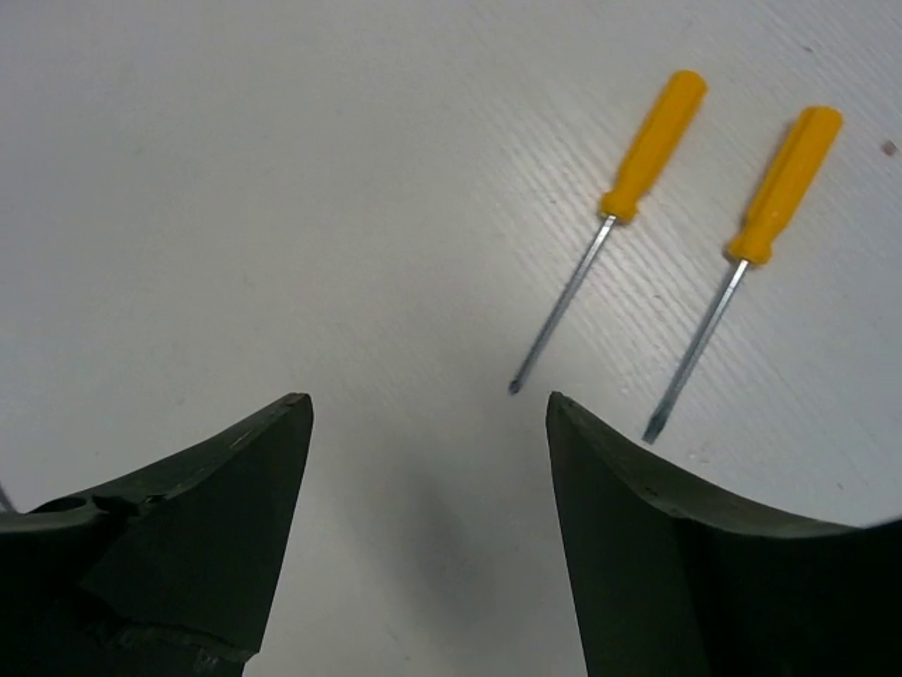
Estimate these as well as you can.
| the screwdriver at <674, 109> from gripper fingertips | 6.9 in. |
